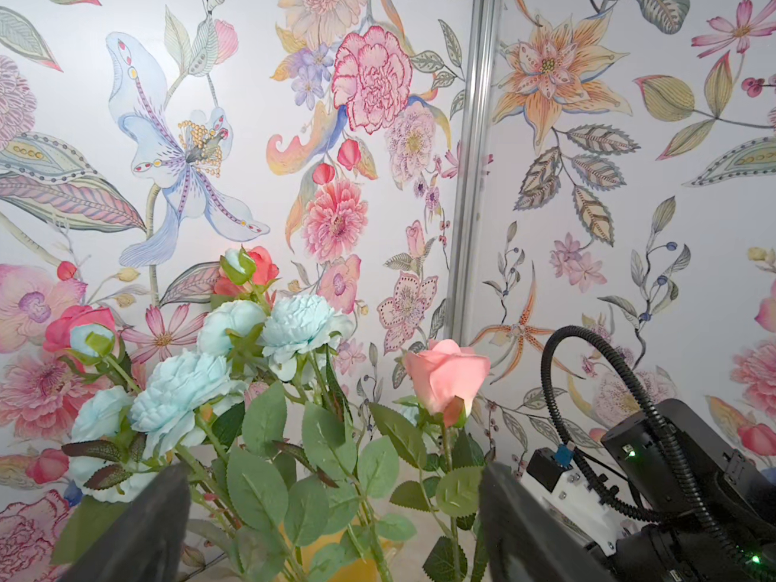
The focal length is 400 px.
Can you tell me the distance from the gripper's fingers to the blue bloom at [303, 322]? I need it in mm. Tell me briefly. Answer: Looks like 202 mm.
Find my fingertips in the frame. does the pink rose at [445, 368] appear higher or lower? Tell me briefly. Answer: The pink rose at [445, 368] is higher in the frame.
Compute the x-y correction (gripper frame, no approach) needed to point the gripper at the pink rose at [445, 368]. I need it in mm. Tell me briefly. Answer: You'd move 80 mm to the right and 107 mm down.
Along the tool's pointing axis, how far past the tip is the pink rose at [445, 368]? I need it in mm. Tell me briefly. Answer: Close to 164 mm.
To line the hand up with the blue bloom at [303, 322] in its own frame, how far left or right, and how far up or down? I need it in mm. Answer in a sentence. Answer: It's 24 mm to the left and 82 mm down in the gripper's frame.
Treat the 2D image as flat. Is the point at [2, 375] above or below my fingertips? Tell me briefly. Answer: In the 2D image, the point at [2, 375] is above the fingertips.
